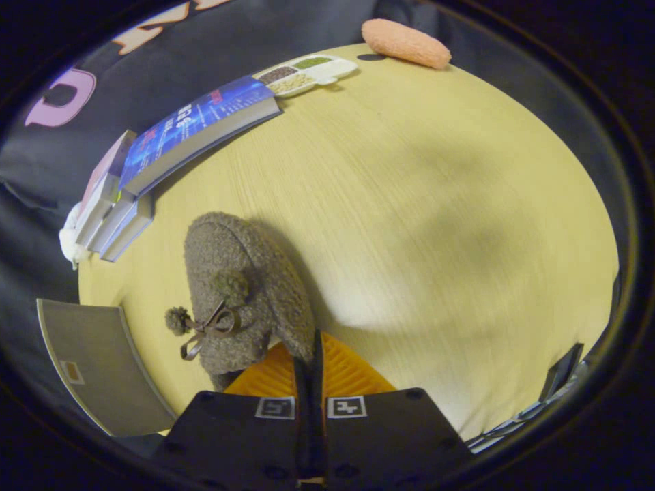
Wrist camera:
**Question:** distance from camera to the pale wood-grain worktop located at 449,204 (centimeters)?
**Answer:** 17.6 cm

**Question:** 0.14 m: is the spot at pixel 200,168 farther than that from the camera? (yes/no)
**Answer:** yes

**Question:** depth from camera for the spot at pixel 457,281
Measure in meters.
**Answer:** 0.161 m

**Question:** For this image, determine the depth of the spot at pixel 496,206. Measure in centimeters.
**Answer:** 16.4 cm

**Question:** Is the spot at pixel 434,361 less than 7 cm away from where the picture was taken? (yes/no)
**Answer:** no

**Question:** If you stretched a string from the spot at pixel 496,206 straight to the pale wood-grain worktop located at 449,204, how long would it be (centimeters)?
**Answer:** 5.1 cm

